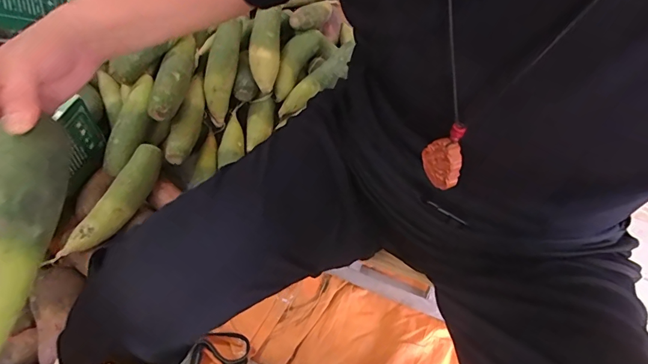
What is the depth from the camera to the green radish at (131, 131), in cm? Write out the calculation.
Opposite edges: (152, 77), (109, 174)
True size parallel to the image plane ~ 19.8 cm
Apparent size = sqrt((152 - 109)**2 + (174 - 77)**2) = 106 px
Focal length ~ 410 px
Distance from the camera = focal length * true size / apparent size = 410 * 19.8 / 106 = 76.6 cm
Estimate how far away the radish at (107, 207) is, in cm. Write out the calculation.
Opposite edges: (150, 144), (53, 262)
True size parallel to the image plane ~ 26.2 cm
Apparent size = sqrt((150 - 53)**2 + (262 - 144)**2) = 153 px
Distance from the camera = focal length * true size / apparent size = 410 * 26.2 / 153 = 70.2 cm
